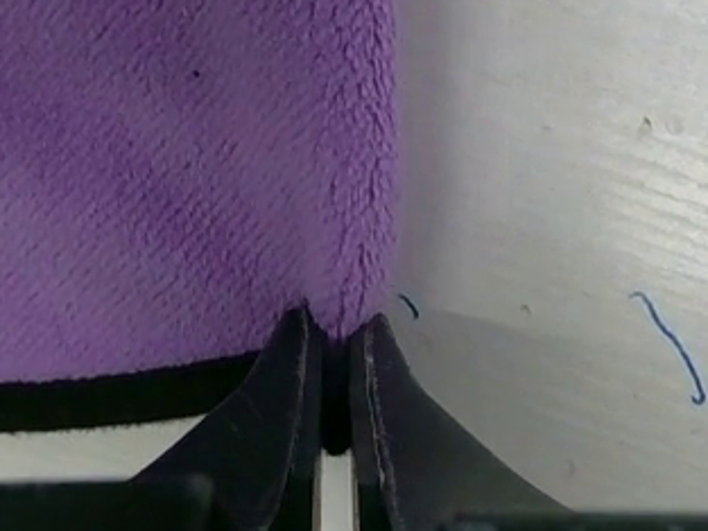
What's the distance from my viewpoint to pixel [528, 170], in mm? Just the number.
143

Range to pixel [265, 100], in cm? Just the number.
14

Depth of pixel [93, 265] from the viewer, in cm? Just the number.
15

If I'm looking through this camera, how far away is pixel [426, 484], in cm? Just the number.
8

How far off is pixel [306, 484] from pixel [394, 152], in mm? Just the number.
65

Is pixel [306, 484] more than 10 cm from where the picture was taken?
no

